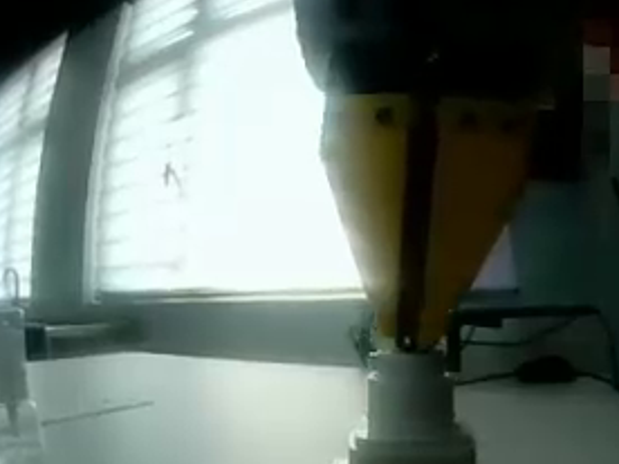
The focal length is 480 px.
<question>What's the distance from my viewpoint to the point at 456,227?</question>
<answer>Approx. 96 millimetres</answer>
<question>What's the distance from my viewpoint to the point at 346,115?</question>
<answer>Approx. 108 millimetres</answer>
<question>What's the distance from my viewpoint to the point at 353,59?</question>
<answer>Approx. 109 millimetres</answer>
<question>What's the distance from my viewpoint to the point at 321,370?</question>
<answer>Approx. 854 millimetres</answer>
<question>What's the distance from my viewpoint to the point at 274,460?</question>
<answer>Approx. 342 millimetres</answer>
